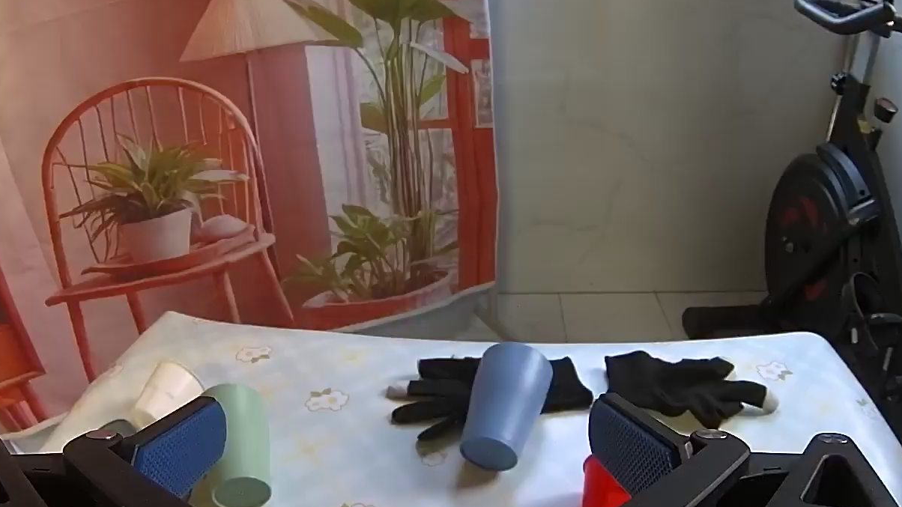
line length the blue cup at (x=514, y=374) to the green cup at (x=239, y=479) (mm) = 246
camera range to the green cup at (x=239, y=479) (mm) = 403
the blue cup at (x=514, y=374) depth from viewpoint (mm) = 469
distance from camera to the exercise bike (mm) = 924
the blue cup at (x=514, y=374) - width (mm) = 60
